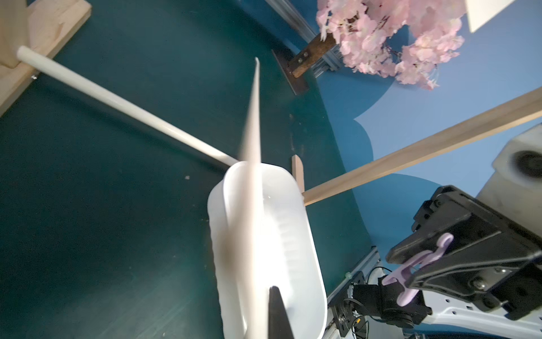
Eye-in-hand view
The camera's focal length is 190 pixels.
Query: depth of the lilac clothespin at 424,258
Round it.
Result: 17 cm
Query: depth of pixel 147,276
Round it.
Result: 20 cm
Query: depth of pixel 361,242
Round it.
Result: 61 cm
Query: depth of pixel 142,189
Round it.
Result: 22 cm
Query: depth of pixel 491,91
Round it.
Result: 48 cm
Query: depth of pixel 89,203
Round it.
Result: 18 cm
